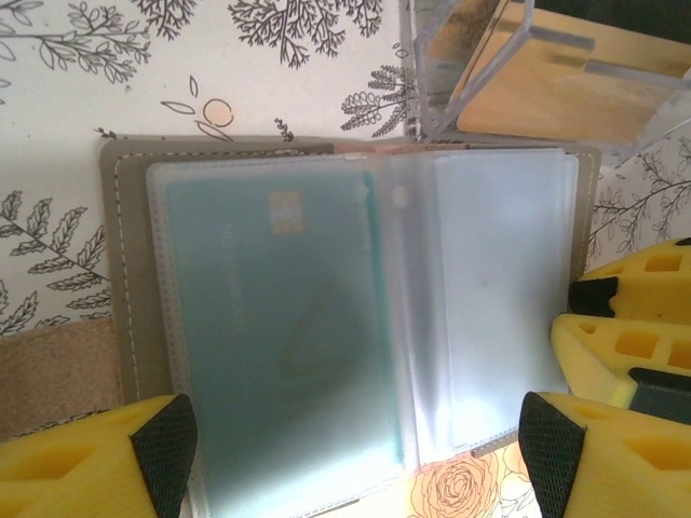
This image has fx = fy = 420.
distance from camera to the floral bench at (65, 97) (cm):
10
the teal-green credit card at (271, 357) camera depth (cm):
11
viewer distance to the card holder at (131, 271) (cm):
10
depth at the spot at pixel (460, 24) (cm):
12
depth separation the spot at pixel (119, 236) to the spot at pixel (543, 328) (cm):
5
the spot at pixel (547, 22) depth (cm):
11
